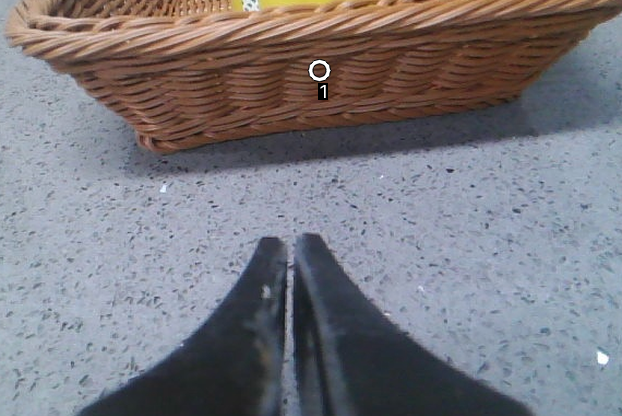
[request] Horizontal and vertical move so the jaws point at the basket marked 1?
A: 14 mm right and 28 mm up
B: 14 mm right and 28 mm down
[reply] A: 14 mm right and 28 mm up
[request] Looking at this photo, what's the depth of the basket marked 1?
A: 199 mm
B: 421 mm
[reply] A: 199 mm
